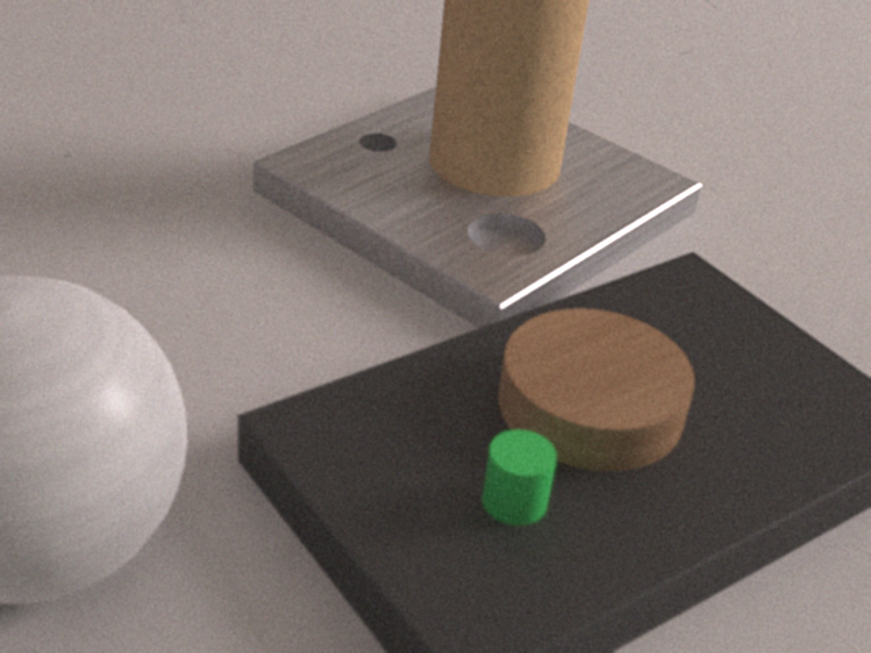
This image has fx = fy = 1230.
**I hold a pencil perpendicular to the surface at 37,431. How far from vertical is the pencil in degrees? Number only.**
50

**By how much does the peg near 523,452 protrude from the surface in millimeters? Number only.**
13

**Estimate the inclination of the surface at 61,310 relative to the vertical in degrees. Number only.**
67

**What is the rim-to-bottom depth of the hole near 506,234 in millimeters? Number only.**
4

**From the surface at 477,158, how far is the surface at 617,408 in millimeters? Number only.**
106

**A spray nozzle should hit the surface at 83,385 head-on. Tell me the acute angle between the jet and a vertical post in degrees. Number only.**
37

